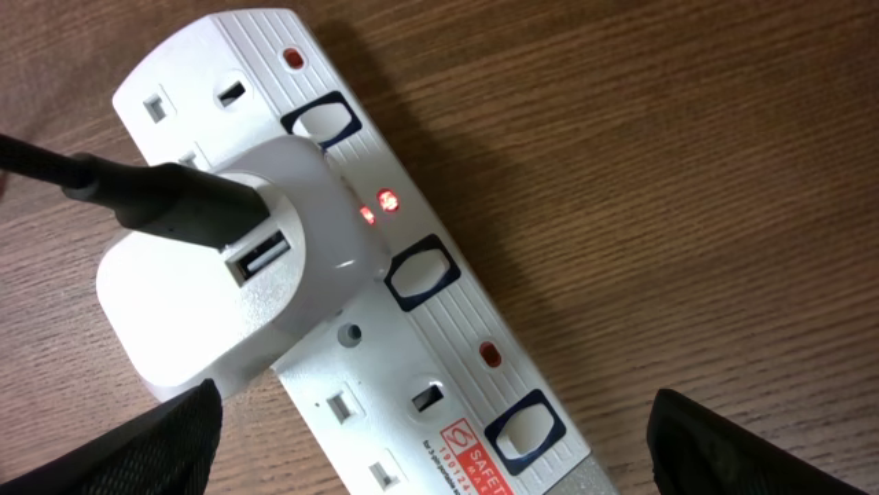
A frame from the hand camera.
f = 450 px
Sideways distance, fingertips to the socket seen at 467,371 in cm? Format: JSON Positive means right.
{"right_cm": 1}
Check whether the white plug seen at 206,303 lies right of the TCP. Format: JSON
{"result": false}
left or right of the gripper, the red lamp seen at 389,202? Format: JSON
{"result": "left"}
